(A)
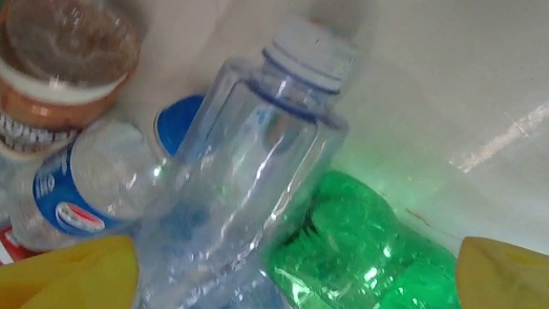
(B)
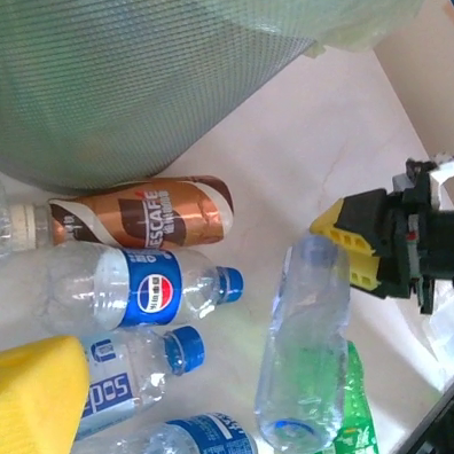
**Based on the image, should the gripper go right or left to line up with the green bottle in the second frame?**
right

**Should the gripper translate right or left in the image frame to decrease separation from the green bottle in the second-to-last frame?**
right

